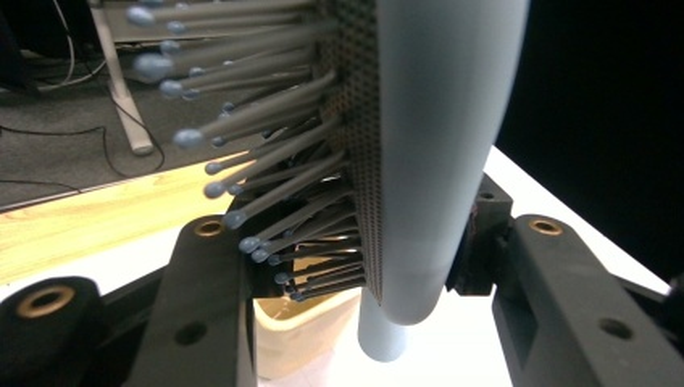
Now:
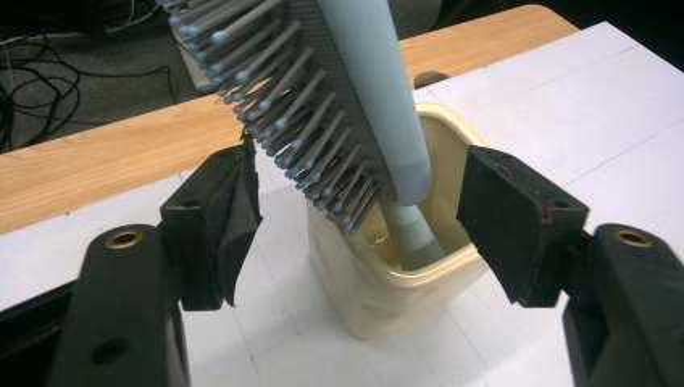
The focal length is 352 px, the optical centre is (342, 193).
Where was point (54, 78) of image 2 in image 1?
out of view
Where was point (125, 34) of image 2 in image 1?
[59, 93]
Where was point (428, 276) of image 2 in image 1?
[295, 323]
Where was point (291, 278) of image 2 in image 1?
hidden
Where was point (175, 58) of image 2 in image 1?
[111, 119]
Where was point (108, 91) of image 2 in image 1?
[34, 148]
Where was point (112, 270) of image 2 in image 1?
on the gripper
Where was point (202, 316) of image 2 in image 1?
hidden
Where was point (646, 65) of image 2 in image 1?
[494, 159]
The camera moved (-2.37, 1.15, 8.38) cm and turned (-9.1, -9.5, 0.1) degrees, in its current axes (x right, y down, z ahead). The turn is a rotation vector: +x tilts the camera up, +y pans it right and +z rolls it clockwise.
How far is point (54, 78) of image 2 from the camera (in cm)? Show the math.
Same point in image 1: out of view, so can't triangulate
Depth ≈ 125.6 cm
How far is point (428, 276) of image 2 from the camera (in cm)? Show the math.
Same point in image 1: (295, 323)
Lens distortion: small
With the camera's turn undone = (295, 323) rotated by (9.1, 9.5, -0.1) degrees = (355, 262)
Shift in x = 355 - 428 = -73 px
Pixels from centre = 355 - 342 = 13 px
Depth = (focal length × move right - pixels from centre × move ahead) / shift = (352 × (-2.37) - 13 × 8.38) / (-73) = (-834.24 - 108.94) / (-73) = -943.18 / (-73) = 12.9 cm
